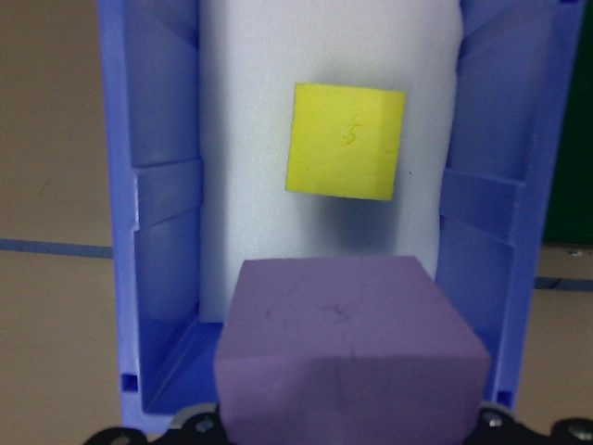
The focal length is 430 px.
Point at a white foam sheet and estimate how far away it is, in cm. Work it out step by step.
Pixel: (260, 45)
Opposite edges: (204, 160), (445, 160)
Apparent span = 445 − 204 = 241 px
Physical span ≈ 16.5 cm
Depth = focal length × physical span / apparent span = 430 × 16.5 / 241 = 29.4 cm
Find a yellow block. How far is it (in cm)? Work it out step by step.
Pixel: (346, 127)
Opposite edges: (340, 195), (350, 87)
Apparent span = √((350 − 340)² + (195 − 87)²) = 108 px
Physical span ≈ 5.8 cm
Depth = focal length × physical span / apparent span = 430 × 5.8 / 108 = 23.1 cm
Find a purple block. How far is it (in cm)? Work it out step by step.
Pixel: (345, 351)
Opposite edges: (217, 350), (485, 350)
Apparent span = 485 − 217 = 268 px
Physical span ≈ 5.7 cm
Depth = focal length × physical span / apparent span = 430 × 5.7 / 268 = 9.1 cm
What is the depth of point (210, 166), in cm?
29.7
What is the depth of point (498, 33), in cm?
22.5
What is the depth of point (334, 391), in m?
0.091
